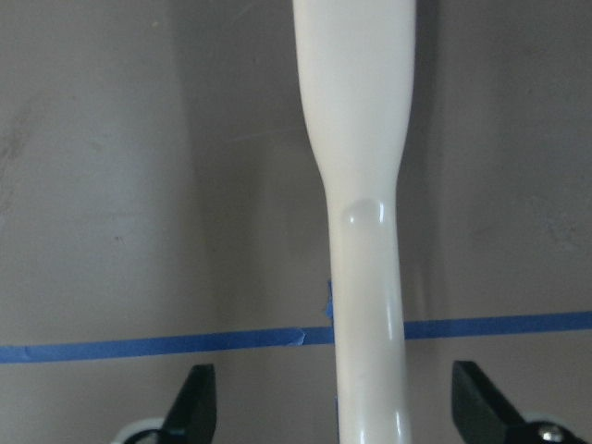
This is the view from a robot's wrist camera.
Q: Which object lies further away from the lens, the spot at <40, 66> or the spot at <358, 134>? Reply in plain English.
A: Comparing the spot at <40, 66> with the spot at <358, 134>, the object at greater depth is the spot at <40, 66>.
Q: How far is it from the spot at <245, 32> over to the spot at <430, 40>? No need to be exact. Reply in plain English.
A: As the crow flies, the spot at <245, 32> to the spot at <430, 40> is 8 centimeters.
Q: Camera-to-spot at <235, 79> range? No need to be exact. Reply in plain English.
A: Along the camera's viewing axis, the spot at <235, 79> is 19 centimeters out.
